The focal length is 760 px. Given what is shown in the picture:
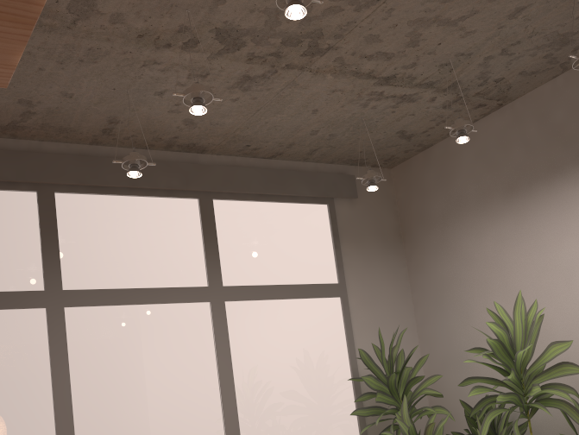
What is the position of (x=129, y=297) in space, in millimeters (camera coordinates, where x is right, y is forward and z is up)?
(-967, 4602, -483)

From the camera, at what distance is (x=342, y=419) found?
5.11 m

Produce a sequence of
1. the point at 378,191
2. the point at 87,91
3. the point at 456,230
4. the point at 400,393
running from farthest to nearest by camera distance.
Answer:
the point at 378,191, the point at 456,230, the point at 400,393, the point at 87,91

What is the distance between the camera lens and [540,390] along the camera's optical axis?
3.59 m

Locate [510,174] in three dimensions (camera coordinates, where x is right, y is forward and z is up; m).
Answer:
(1.43, 4.93, 0.27)

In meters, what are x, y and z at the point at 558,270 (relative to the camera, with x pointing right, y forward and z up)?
(1.64, 4.56, -0.32)

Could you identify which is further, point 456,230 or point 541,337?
point 456,230

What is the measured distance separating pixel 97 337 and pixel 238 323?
0.93 m

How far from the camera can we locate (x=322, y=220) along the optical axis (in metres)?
5.51

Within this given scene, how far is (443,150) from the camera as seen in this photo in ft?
18.0

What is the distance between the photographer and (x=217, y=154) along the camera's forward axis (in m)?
5.22

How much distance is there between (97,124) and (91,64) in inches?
29.0

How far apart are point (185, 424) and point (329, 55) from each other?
2303 millimetres

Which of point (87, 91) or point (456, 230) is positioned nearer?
point (87, 91)

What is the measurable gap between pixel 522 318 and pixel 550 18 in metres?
1.54

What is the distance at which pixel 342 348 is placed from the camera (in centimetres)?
528

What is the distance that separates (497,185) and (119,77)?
252cm

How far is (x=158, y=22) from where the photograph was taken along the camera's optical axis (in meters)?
3.52

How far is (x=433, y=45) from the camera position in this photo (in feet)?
13.3

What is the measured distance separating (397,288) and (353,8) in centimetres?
261

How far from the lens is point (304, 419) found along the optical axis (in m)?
4.96

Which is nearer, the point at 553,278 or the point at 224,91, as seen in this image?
the point at 224,91

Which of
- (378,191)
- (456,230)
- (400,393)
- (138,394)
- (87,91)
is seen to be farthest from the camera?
(378,191)
